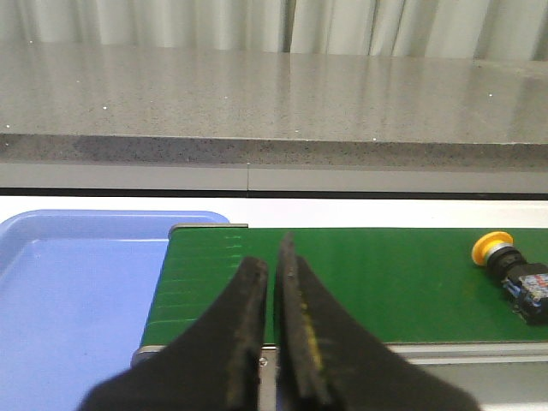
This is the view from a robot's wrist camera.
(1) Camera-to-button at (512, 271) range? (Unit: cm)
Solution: 34.4 cm
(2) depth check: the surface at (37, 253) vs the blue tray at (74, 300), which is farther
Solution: the surface at (37, 253)
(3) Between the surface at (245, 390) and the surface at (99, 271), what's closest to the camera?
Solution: the surface at (245, 390)
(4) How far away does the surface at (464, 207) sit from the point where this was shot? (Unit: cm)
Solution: 61.5 cm
